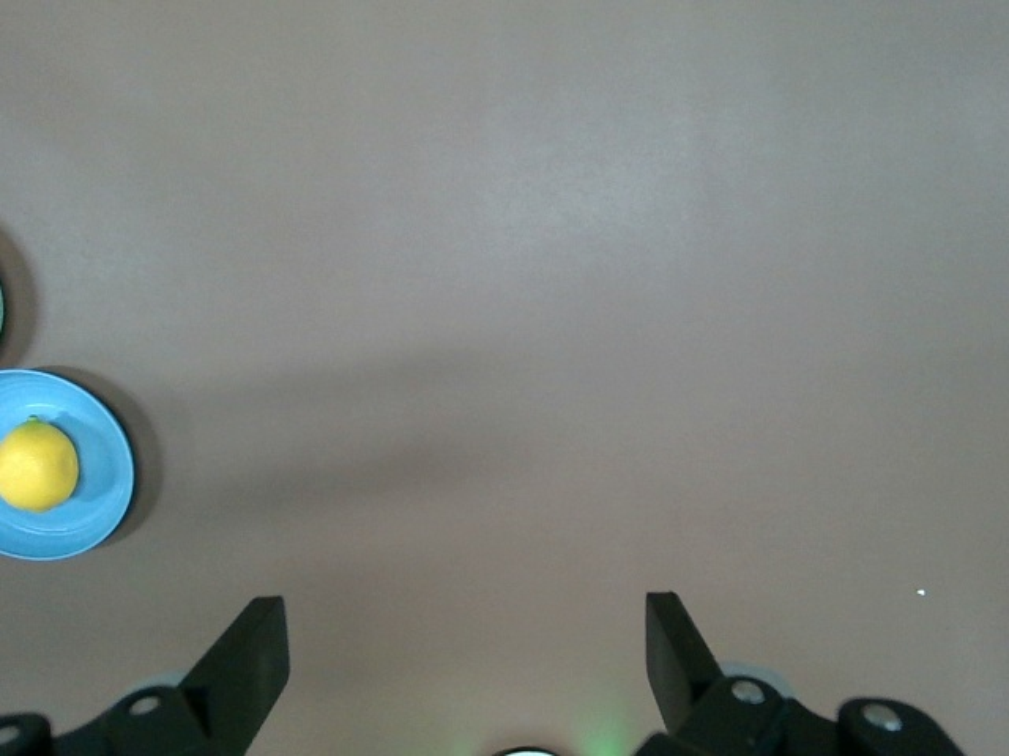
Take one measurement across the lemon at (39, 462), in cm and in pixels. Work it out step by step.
Actual span ≈ 8.9 cm
Edge pixels: (39, 419), (39, 511)
Apparent span = 511 - 419 = 92 px
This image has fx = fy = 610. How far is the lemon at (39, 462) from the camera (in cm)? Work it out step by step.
Distance = focal length * actual span / apparent span = 610 * 8.9 / 92 = 59.0 cm
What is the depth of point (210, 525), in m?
0.647
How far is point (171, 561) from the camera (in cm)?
65.3
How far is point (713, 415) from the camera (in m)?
0.636
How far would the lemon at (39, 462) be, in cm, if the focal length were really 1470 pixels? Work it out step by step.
Distance = focal length * actual span / apparent span = 1470 * 8.9 / 92 = 142.2 cm
